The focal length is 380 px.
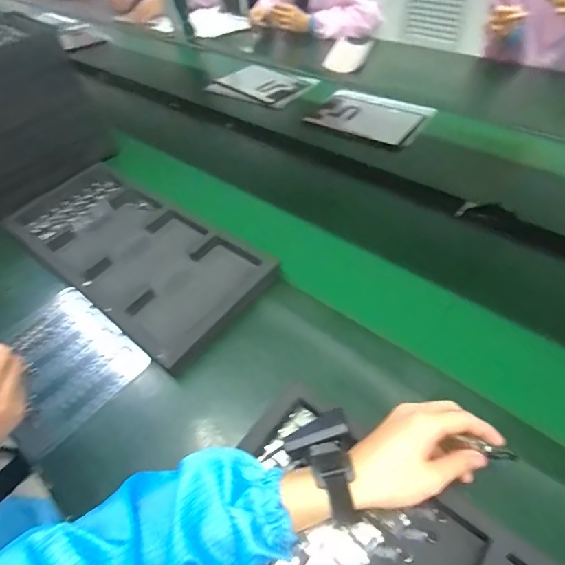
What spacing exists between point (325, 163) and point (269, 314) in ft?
1.54

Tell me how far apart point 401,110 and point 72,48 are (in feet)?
4.16

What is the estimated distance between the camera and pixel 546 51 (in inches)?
41.45

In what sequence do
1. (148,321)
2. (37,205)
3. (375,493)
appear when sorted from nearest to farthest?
1. (375,493)
2. (148,321)
3. (37,205)

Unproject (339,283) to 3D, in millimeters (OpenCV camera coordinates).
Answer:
(96, 2, 638)

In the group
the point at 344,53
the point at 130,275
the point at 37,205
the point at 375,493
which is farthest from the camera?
the point at 344,53

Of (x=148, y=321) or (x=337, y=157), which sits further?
(x=337, y=157)

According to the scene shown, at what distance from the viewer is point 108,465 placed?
453 mm

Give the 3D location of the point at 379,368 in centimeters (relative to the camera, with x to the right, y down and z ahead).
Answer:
(12.2, 10.8, 47.9)

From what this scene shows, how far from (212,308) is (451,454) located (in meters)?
0.34

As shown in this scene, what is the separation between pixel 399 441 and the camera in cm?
33.5

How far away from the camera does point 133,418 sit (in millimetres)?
475

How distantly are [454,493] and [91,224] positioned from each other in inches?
27.39

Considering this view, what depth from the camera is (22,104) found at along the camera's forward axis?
2.331 feet

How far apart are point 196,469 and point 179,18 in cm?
147.9

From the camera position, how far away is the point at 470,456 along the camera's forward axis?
0.36m

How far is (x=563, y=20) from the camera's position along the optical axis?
0.98 meters

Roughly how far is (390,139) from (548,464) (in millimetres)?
680

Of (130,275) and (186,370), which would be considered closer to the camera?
(186,370)

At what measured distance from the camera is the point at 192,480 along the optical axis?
32.5 centimetres

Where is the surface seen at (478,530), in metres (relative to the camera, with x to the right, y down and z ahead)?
(0.182, 0.231, 0.355)

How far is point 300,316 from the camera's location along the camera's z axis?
0.52 metres

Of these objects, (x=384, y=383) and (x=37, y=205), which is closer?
(x=384, y=383)
